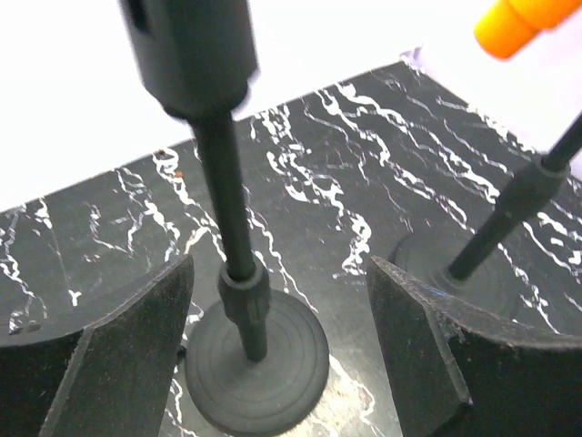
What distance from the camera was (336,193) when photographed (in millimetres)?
373

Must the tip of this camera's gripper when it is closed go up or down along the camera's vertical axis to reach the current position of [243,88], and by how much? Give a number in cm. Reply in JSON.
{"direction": "up", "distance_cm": 4.7}

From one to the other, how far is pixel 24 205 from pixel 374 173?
0.37 metres

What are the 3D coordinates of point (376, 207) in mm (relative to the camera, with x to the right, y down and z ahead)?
(94, -15, 364)

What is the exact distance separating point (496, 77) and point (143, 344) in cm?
52.4

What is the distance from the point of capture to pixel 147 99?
36.3 centimetres

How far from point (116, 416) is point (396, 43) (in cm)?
56.3

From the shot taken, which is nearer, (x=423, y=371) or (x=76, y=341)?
(x=76, y=341)

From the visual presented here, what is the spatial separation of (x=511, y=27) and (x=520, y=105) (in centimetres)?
35.1

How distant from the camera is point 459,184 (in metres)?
0.38

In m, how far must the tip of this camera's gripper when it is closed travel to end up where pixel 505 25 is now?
0.15

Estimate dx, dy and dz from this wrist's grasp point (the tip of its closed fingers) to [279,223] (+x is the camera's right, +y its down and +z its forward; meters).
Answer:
(-0.003, -0.016, 0.201)

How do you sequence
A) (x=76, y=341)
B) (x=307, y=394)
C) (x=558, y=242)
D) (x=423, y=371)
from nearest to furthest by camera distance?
(x=76, y=341) → (x=423, y=371) → (x=307, y=394) → (x=558, y=242)

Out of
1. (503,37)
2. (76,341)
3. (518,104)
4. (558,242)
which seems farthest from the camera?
(518,104)

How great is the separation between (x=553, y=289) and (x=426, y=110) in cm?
25.6

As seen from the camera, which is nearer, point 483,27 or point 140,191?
point 483,27

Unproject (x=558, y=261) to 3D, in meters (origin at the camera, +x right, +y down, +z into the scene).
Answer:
(0.257, 0.038, 0.330)

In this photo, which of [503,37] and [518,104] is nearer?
[503,37]

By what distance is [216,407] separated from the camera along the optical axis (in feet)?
0.80

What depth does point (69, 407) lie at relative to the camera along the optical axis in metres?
0.07

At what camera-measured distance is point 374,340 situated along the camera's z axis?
0.29 meters

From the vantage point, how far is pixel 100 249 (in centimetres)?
33.0

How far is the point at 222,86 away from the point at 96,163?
0.36 meters

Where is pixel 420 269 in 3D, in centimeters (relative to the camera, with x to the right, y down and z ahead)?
(11.8, 4.1, 30.8)

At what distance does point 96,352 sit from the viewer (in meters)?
0.07

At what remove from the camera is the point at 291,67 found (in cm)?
43.8

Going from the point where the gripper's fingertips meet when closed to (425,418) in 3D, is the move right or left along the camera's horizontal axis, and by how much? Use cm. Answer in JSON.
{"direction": "right", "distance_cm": 3.7}
